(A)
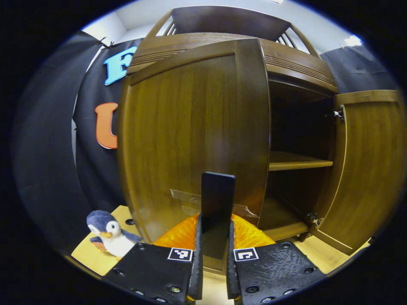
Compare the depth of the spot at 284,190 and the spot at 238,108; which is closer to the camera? the spot at 238,108
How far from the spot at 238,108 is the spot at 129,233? roughly 18.6 inches
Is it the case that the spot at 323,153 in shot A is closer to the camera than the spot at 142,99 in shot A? no
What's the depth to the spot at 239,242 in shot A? roughly 3.0 inches
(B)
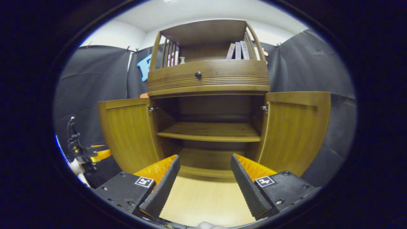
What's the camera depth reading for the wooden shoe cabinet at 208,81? roughly 13.7 inches
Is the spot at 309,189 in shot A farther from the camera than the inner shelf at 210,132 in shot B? no
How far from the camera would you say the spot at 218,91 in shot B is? roughly 14.0 inches
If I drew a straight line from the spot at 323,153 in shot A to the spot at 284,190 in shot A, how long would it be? roughly 11.5 inches
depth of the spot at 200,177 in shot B roughly 22.0 inches
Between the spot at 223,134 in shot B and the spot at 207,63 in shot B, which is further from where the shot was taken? the spot at 223,134 in shot B
